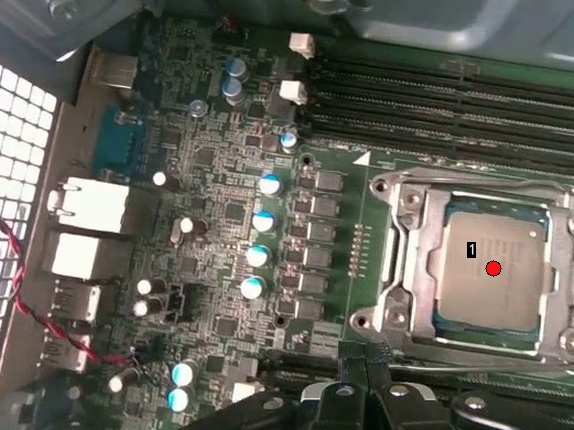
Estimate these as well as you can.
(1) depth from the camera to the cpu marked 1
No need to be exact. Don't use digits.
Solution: seventeen centimetres
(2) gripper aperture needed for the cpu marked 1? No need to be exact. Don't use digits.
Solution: four centimetres
